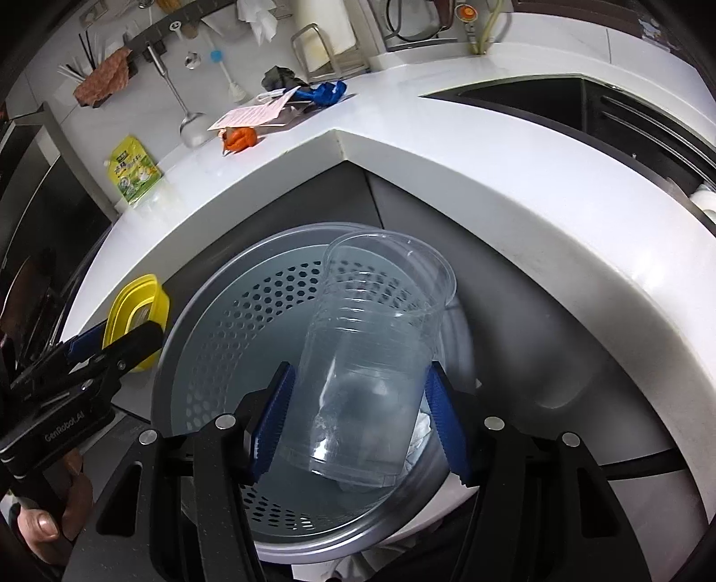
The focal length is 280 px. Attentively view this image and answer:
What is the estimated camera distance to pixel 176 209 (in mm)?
240

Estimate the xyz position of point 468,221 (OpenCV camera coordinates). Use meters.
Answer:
(0.058, -0.045, 0.134)

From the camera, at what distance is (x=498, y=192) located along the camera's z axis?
0.325 ft

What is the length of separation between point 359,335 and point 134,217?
1.731 ft

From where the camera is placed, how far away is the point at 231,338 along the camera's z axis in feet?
0.929

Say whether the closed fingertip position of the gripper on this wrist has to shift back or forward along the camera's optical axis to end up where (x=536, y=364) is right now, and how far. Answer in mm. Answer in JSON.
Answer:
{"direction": "forward", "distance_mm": 35}

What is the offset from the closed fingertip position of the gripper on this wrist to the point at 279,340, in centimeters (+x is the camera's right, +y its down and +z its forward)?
(-9.9, 0.6, 20.1)

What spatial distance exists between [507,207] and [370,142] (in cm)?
11.9

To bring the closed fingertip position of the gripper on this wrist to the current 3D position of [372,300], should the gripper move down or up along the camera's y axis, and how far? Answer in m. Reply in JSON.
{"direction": "up", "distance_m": 0.038}

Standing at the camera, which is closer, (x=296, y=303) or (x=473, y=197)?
(x=473, y=197)

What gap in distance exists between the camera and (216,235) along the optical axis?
0.228m

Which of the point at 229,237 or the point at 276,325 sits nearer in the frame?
the point at 229,237

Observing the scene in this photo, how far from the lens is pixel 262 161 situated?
0.213 m

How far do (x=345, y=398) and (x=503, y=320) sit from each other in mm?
142

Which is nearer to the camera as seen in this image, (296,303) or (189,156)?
(296,303)

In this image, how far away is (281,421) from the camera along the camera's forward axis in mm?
94

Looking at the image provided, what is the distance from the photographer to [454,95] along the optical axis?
0.653ft

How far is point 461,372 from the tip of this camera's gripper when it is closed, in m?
0.052

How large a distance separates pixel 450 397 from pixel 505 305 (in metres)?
0.114

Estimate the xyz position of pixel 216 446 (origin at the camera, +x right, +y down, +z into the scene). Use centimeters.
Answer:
(-3.9, 3.8, 6.0)

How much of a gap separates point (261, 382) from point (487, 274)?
28.5 centimetres

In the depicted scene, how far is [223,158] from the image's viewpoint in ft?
0.972

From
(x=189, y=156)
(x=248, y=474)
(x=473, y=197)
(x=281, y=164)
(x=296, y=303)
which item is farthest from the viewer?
(x=189, y=156)

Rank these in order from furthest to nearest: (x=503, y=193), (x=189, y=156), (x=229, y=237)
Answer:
1. (x=189, y=156)
2. (x=229, y=237)
3. (x=503, y=193)

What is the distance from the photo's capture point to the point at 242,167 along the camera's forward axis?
0.227 m

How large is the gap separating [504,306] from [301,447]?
0.157 meters

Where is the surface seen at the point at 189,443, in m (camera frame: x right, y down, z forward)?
(-0.053, 0.043, 0.066)
